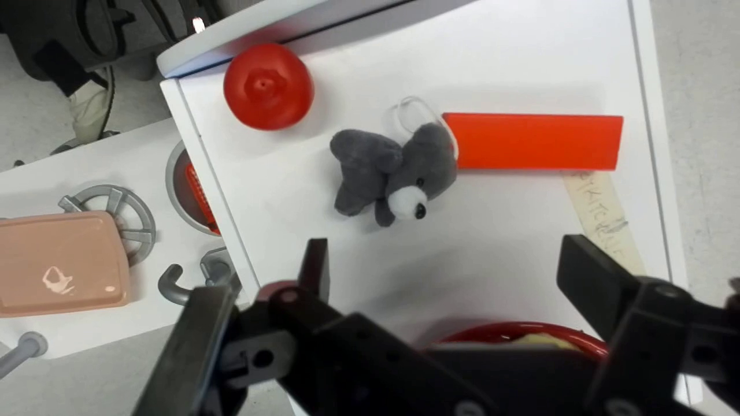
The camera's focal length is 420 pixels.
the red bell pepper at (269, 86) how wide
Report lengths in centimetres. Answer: 3.9
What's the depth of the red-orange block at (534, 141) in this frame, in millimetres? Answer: 224
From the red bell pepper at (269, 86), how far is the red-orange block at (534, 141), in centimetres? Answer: 13.8
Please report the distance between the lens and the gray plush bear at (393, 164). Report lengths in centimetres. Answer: 20.1
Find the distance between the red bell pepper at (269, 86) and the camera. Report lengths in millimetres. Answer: 185
